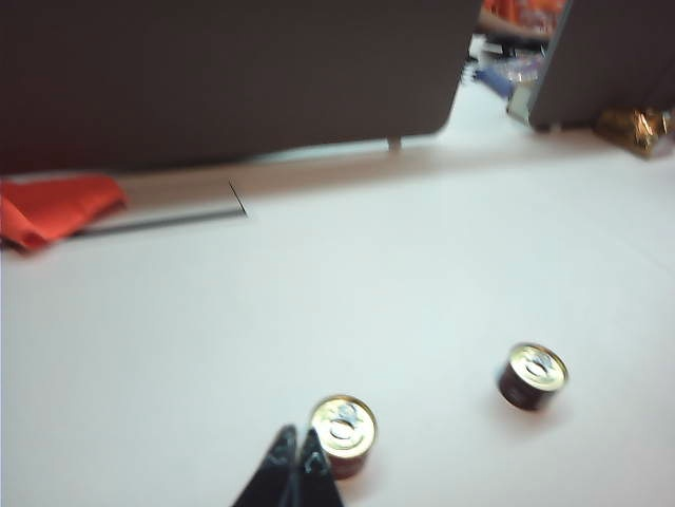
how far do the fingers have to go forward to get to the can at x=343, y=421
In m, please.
About 0.203 m, forward only.
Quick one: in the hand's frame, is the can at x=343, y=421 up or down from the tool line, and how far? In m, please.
Move the gripper 0.220 m down.
